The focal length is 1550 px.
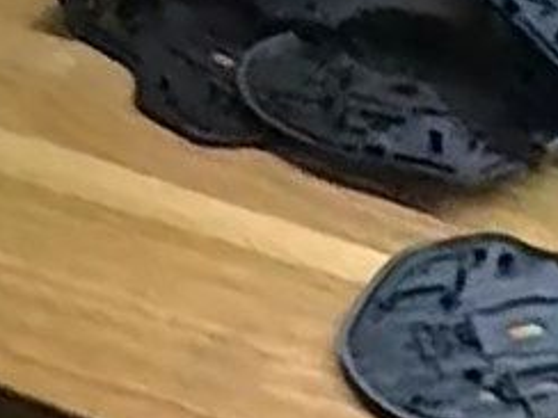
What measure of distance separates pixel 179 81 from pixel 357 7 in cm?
6.5

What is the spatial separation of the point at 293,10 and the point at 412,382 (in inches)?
6.24

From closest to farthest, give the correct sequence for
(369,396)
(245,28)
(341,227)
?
(369,396) → (341,227) → (245,28)

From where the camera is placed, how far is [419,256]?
0.457m

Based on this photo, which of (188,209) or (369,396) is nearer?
(369,396)

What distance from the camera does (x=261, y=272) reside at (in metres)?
0.464

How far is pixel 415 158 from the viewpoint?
18.86 inches

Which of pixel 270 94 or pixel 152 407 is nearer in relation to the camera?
pixel 152 407

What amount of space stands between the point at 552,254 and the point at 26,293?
0.508ft

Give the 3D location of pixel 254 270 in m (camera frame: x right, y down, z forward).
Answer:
(-0.007, 0.018, 0.465)

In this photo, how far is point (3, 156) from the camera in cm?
49.6

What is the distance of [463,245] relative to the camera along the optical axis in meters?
0.462

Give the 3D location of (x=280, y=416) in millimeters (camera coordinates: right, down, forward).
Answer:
(0, 56, 421)

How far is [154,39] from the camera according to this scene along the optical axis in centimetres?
53.3

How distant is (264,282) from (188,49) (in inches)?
4.06

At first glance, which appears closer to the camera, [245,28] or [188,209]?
[188,209]

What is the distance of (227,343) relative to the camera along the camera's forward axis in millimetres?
445

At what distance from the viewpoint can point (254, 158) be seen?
1.620ft

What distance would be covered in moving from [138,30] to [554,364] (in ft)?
0.635

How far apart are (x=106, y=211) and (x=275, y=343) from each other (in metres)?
0.072

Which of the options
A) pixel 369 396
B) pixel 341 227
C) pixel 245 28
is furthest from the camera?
pixel 245 28

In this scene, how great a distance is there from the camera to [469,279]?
0.452 metres

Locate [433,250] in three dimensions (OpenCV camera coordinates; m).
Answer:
(0.046, 0.012, 0.459)
